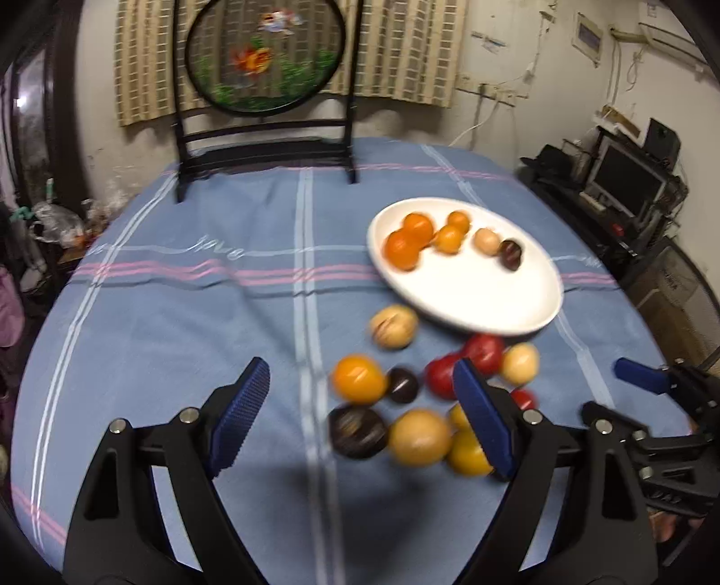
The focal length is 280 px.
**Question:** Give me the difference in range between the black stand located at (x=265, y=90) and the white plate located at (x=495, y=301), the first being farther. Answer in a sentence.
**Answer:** The offset in depth of the black stand located at (x=265, y=90) relative to the white plate located at (x=495, y=301) is 3.8 inches.

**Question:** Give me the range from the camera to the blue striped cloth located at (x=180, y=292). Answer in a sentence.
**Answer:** The picture puts the blue striped cloth located at (x=180, y=292) at a depth of 10.1 inches.

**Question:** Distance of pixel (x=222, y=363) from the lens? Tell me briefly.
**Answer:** Pixel (x=222, y=363) is at a depth of 8.4 inches.

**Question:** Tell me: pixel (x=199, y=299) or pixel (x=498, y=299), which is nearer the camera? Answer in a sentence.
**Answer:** Comparing pixel (x=199, y=299) with pixel (x=498, y=299), the nearer to the camera is pixel (x=199, y=299).

